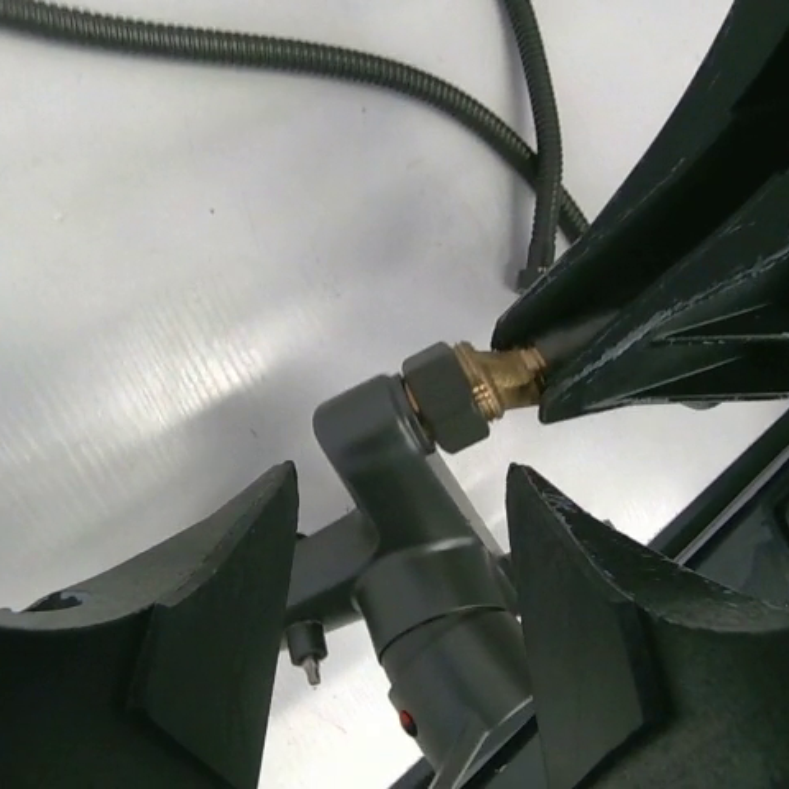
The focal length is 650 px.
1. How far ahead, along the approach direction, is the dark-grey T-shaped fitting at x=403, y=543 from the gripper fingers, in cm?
about 0.7 centimetres
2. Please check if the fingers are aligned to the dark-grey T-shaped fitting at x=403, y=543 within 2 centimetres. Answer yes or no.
no
